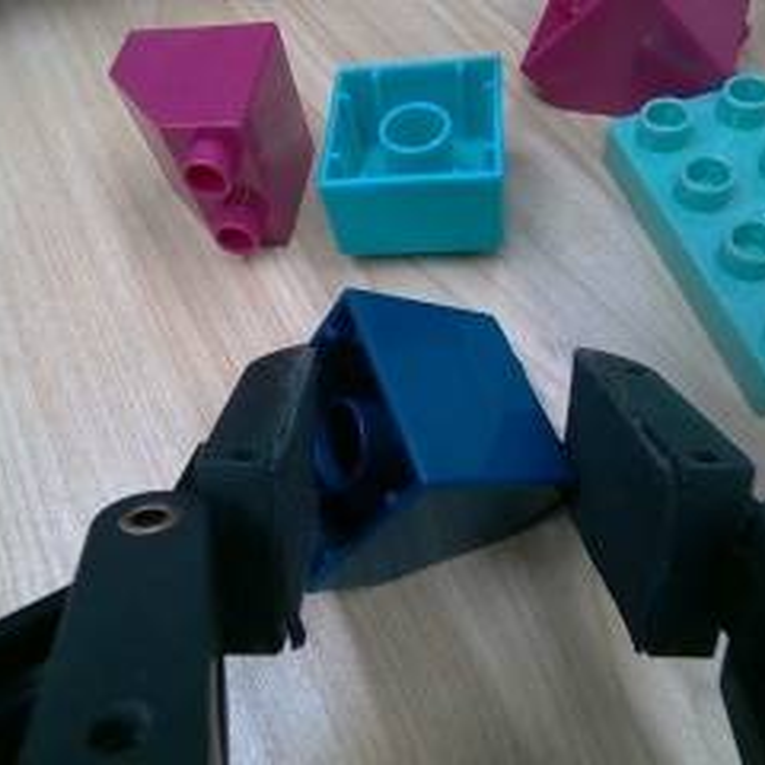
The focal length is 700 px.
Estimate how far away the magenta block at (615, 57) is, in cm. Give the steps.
True span: about 4.0 cm
Opposite edges: (524, 57), (734, 57)
Span in the image = 734 - 524 = 210 px
Distance from the camera = focal length * true span / span in the image = 700 * 4.0 / 210 = 13.3 cm
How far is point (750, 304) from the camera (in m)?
0.111
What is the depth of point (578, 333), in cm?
12.4
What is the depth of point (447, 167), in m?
0.125
